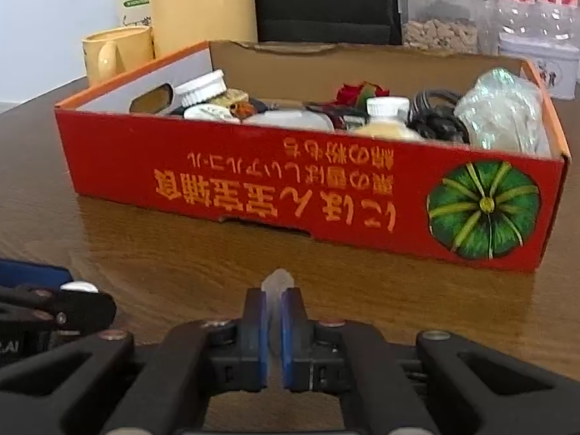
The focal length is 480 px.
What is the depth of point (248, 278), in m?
0.252
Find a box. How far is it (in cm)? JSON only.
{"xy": [337, 187], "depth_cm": 25.4}
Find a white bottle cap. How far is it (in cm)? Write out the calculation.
Position in the image: (211, 85)
Edge pixels: (177, 99), (223, 80)
Apparent span = √((223 − 177)² + (99 − 80)²) = 50 px
Real span ≈ 3.9 cm
Depth = focal length × real span / apparent span = 480 × 3.9 / 50 = 37.4 cm
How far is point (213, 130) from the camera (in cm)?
26.7
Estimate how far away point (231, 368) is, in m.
0.093
